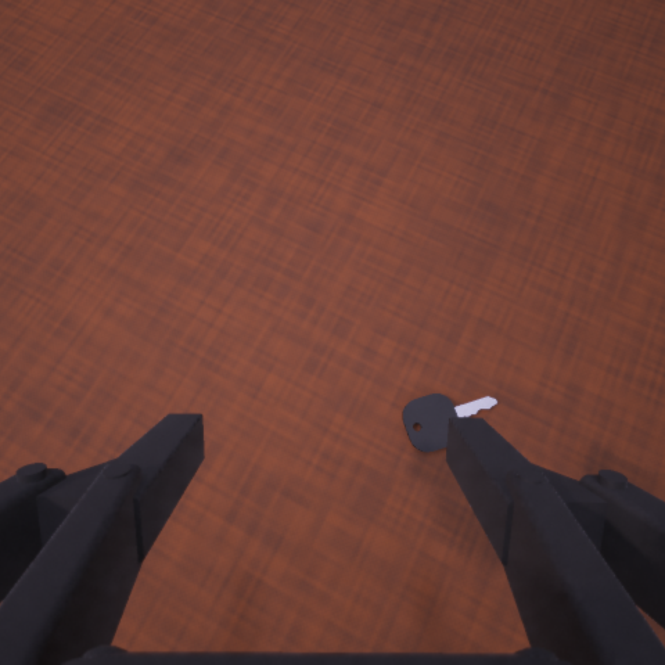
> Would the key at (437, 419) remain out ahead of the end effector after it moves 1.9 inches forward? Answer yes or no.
Yes.
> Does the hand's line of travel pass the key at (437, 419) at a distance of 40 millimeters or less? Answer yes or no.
No.
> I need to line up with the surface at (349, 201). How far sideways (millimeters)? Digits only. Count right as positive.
12
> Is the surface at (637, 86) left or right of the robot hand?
right
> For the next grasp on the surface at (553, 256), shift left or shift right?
right
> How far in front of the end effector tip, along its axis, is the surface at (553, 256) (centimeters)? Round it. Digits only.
12
